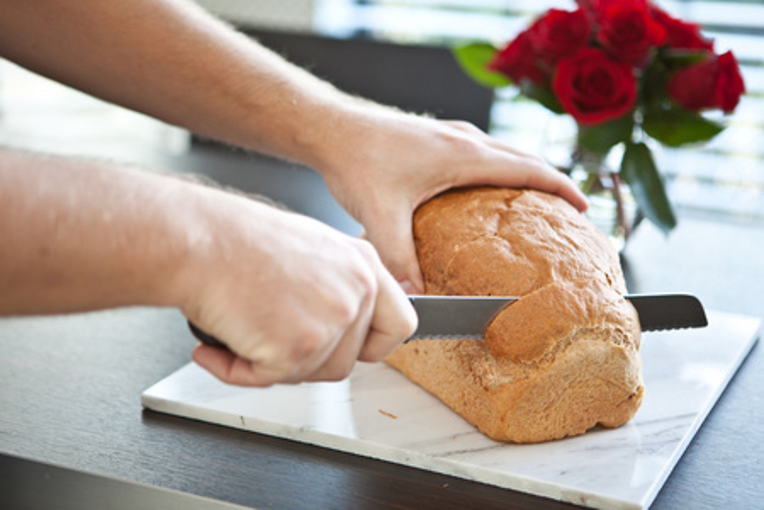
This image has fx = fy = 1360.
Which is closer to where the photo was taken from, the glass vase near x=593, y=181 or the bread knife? the bread knife
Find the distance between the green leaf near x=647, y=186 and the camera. 113 cm
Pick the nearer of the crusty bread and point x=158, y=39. the crusty bread
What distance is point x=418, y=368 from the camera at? 86 cm
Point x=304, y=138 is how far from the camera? 92 cm
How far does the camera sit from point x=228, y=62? 95 cm
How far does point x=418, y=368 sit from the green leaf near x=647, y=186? 36 cm
